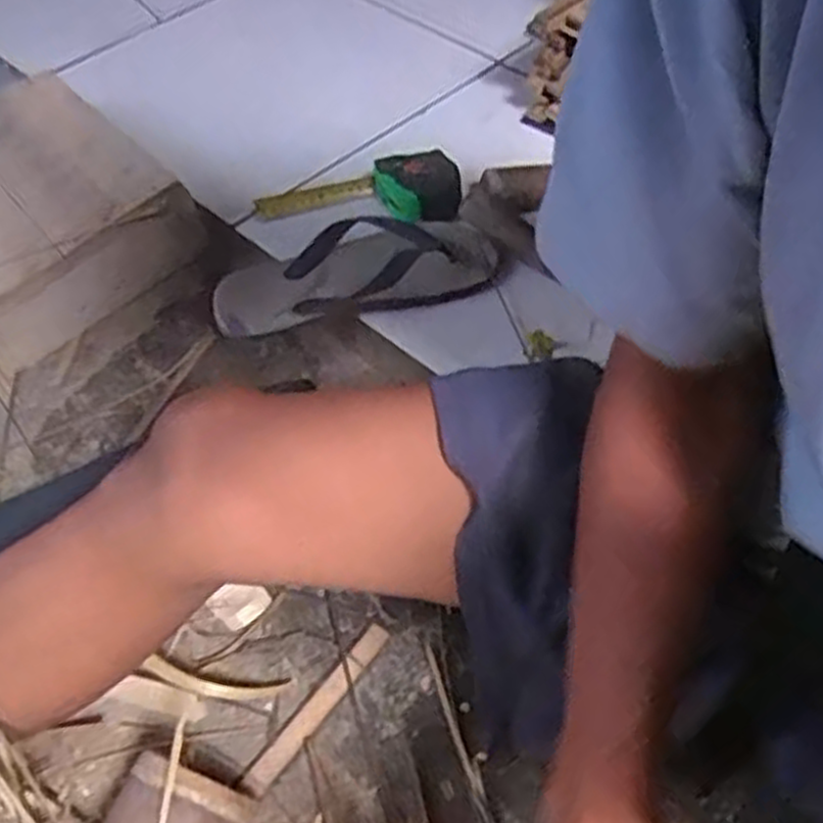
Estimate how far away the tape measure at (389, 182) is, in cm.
81.7
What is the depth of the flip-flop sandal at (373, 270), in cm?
75.0
